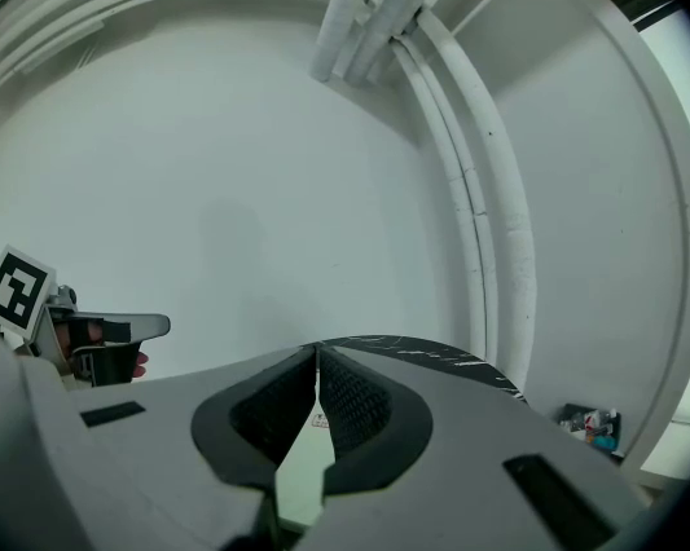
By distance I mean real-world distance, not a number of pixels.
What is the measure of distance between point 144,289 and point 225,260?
34.0 centimetres

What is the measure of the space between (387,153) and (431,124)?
27.6cm

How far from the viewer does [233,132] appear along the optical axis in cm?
58.2

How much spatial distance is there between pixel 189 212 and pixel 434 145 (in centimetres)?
114.6

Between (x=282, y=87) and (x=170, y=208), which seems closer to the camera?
(x=170, y=208)

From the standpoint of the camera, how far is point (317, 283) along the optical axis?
74.8 cm

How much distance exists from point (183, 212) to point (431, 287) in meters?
1.142

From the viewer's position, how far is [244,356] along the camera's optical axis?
65.1cm

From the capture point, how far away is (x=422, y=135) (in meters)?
0.865

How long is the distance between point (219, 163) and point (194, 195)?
15.8 centimetres

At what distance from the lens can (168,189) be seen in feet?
1.671

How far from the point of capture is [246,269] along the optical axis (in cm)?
64.9

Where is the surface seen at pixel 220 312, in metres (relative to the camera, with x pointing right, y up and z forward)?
(-0.442, -0.142, 0.620)

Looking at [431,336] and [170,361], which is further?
[431,336]

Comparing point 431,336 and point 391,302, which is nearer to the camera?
point 391,302

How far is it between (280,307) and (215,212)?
427 mm

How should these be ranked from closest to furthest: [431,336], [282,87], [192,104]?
[192,104] < [282,87] < [431,336]

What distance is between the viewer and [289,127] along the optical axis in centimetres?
66.7

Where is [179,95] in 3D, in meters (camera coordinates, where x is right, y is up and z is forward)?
(-0.707, 0.782, 0.456)

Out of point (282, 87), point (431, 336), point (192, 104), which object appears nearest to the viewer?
point (192, 104)

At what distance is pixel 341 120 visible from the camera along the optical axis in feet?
2.465

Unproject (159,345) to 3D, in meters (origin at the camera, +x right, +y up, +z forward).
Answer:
(-0.676, -0.286, 0.530)

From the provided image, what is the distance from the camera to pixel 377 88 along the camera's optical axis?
820mm
